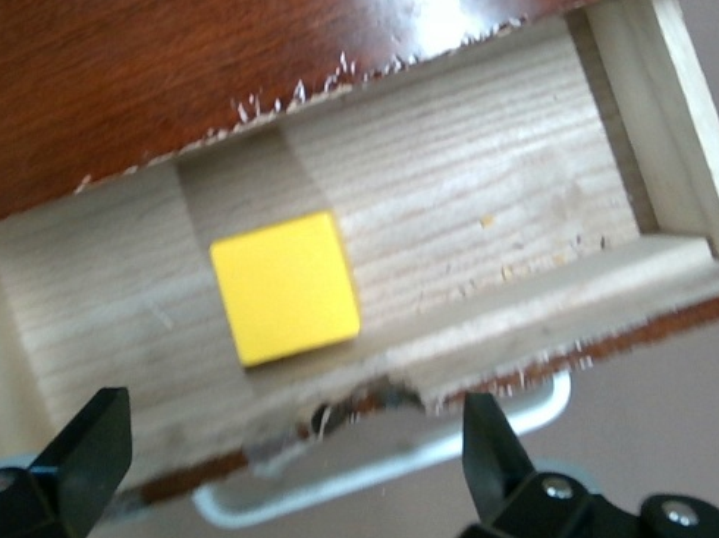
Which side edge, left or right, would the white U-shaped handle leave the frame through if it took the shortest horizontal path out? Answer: left
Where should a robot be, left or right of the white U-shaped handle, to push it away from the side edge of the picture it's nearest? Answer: left
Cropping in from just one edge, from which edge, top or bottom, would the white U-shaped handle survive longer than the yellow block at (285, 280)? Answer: top
